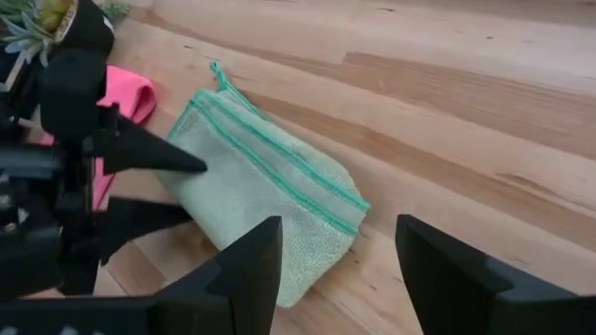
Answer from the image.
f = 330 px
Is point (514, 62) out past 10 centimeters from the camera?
yes

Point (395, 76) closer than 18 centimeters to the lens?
no

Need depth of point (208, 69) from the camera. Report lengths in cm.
About 35.3 centimeters.

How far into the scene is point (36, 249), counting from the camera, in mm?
About 199 millimeters.

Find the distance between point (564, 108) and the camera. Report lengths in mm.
Somewhere near 178 millimeters.

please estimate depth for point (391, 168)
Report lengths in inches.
I'd estimate 8.7 inches.

